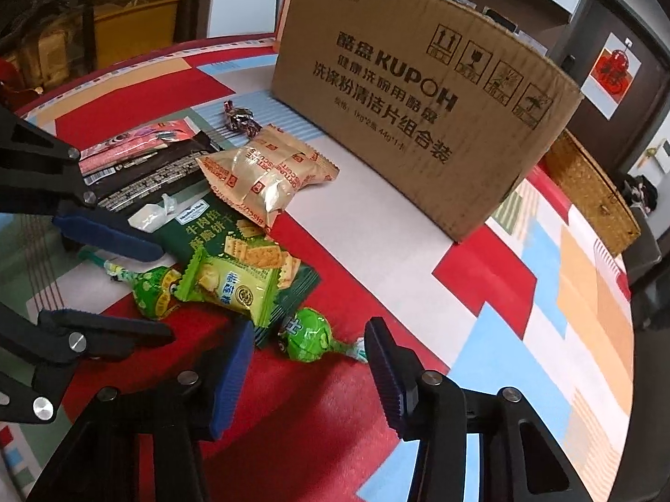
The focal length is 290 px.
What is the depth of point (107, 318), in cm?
8.4
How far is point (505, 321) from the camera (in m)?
0.173
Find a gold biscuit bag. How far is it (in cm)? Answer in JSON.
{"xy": [257, 178], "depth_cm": 15.1}
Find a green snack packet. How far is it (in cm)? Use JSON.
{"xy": [221, 280], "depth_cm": 12.0}
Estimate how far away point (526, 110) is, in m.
0.112
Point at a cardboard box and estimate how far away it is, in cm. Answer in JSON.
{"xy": [429, 90], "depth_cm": 15.2}
